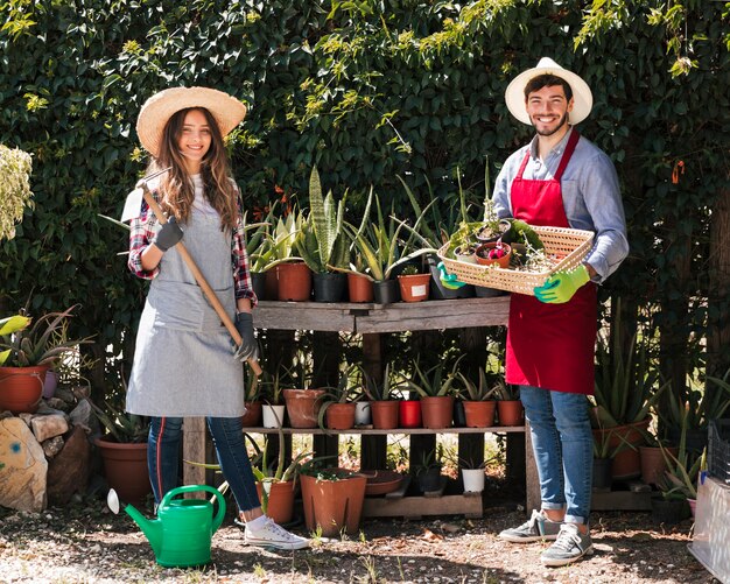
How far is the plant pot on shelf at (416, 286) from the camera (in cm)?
493.4
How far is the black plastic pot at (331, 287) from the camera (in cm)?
494.5
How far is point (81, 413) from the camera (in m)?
5.688
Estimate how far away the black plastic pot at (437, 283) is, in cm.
491.0
